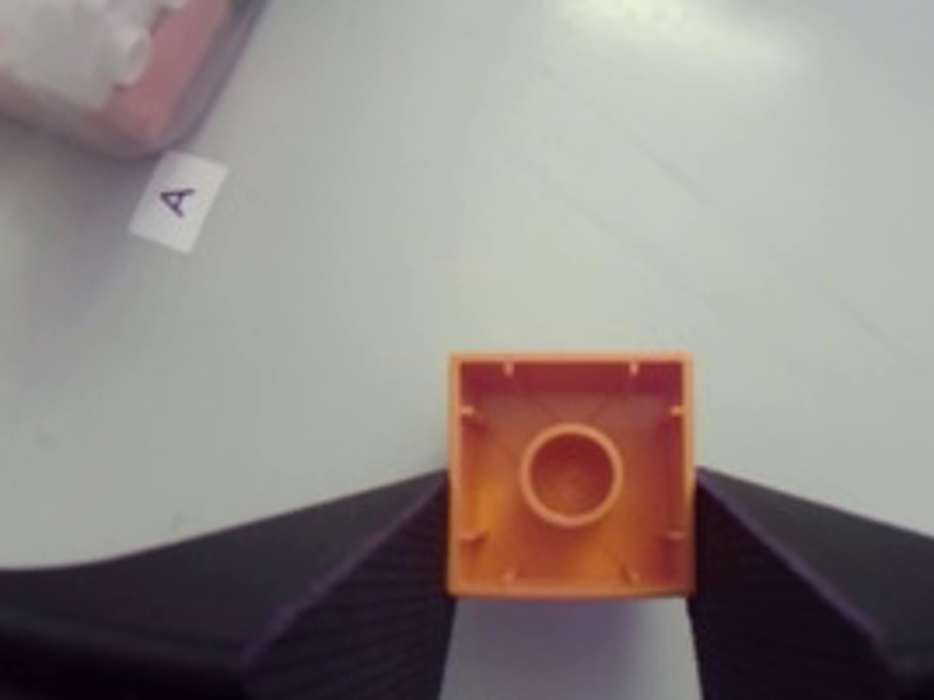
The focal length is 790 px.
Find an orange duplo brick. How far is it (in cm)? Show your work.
Position in the image: (571, 477)
Edge pixels: (570, 355), (570, 596)
Span in pixels = 596 - 355 = 241 px
Physical span: about 3.3 cm
Distance from the camera = focal length * physical span / span in pixels = 790 * 3.3 / 241 = 10.8 cm
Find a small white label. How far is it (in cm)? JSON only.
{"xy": [176, 204], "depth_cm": 13.8}
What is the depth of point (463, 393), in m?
0.108
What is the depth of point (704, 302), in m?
0.142
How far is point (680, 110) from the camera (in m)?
0.153
